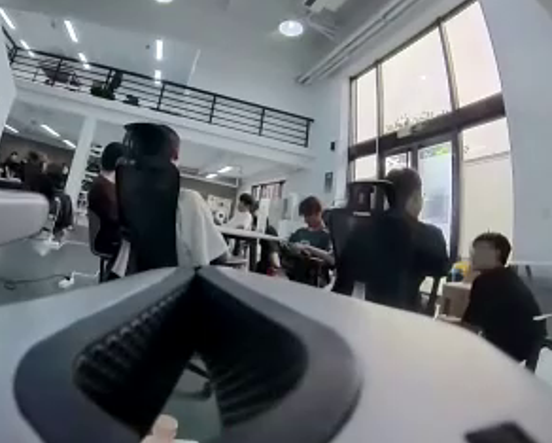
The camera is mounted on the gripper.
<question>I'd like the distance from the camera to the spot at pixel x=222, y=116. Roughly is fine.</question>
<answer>632 centimetres.</answer>
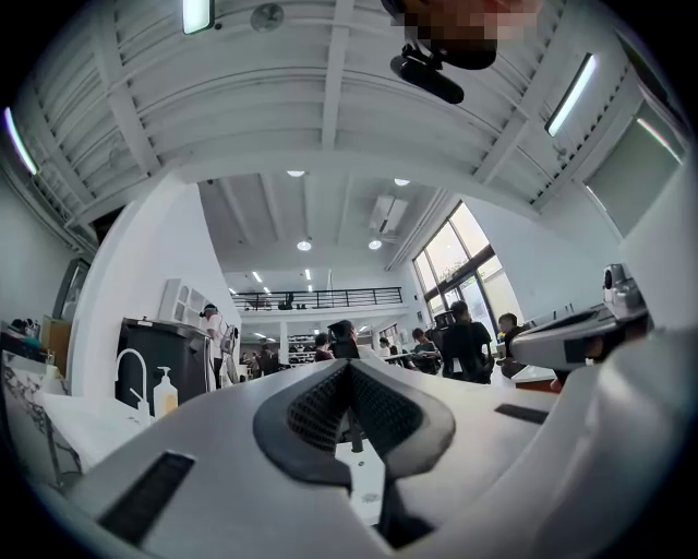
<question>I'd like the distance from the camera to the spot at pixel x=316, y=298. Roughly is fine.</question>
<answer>699 centimetres.</answer>
